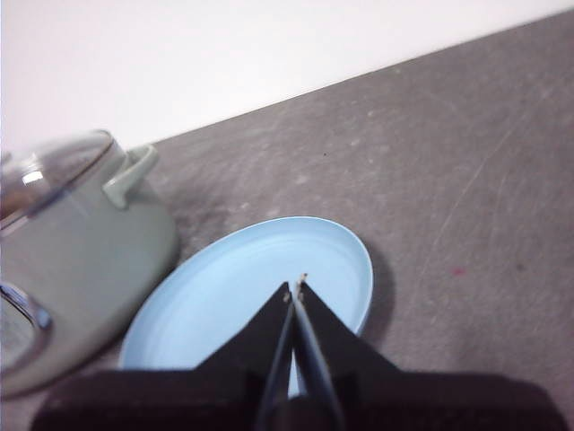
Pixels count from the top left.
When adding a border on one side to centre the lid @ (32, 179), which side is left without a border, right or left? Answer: Right.
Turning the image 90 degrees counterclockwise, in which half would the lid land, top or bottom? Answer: Bottom.
